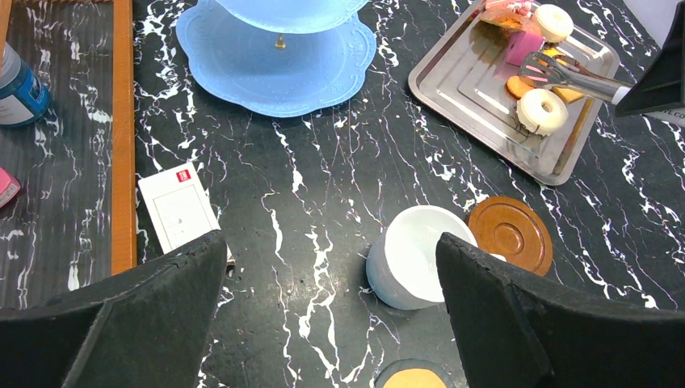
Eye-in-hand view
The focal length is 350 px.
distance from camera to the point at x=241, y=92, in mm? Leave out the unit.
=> 434
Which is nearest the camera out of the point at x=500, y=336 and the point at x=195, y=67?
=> point at x=500, y=336
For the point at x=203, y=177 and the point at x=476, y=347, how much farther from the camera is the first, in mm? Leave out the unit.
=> 285
